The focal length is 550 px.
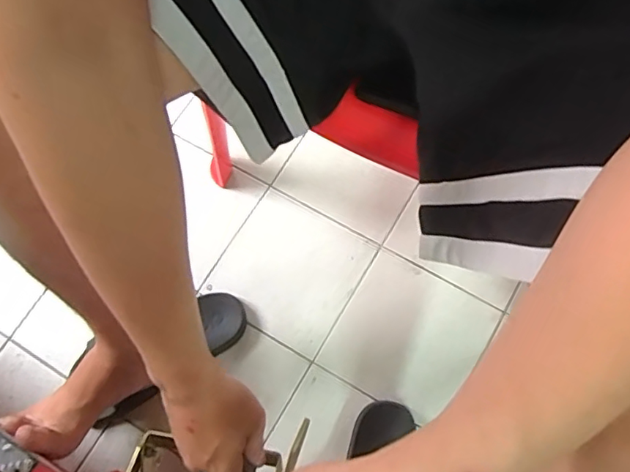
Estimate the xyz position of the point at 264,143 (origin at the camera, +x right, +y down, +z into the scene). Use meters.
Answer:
(-0.042, -0.077, 0.460)

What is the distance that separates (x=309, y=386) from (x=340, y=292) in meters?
0.140

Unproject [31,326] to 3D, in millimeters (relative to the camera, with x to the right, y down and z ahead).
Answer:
(-411, 131, 794)

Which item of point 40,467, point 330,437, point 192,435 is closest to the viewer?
point 192,435

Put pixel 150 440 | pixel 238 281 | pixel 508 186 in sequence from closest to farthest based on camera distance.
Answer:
1. pixel 508 186
2. pixel 150 440
3. pixel 238 281

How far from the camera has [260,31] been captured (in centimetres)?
38.9

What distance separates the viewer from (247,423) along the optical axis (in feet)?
1.435

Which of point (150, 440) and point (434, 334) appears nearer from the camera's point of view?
point (150, 440)

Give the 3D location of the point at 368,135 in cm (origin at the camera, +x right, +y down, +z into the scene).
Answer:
(4.6, -8.5, 46.5)

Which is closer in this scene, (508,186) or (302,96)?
(508,186)

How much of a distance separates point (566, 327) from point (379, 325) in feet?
1.848

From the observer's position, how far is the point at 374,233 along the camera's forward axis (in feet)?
2.699

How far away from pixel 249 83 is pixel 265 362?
45.5cm

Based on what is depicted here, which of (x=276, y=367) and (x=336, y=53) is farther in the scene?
(x=276, y=367)

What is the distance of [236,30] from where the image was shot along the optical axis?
379mm

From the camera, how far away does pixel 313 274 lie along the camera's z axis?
812 mm

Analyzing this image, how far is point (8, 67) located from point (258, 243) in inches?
23.77

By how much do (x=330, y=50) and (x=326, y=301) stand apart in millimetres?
435

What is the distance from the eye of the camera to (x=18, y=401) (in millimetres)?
762

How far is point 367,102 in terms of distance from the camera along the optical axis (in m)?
0.455

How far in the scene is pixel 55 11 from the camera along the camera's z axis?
0.732 ft

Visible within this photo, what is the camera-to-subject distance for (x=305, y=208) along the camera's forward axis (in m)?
0.849

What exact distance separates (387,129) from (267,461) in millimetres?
306
